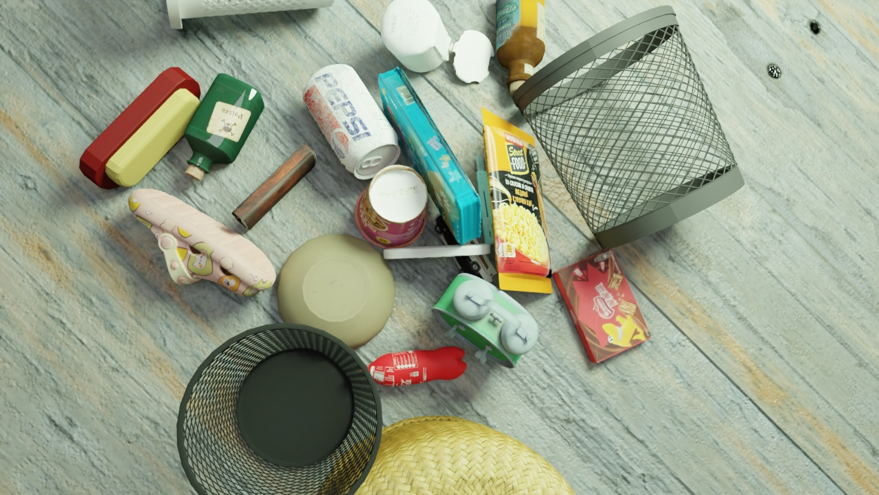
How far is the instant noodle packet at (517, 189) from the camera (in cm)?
80.3
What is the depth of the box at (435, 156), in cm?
77.5
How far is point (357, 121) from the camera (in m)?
0.759
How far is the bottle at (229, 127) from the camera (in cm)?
79.2
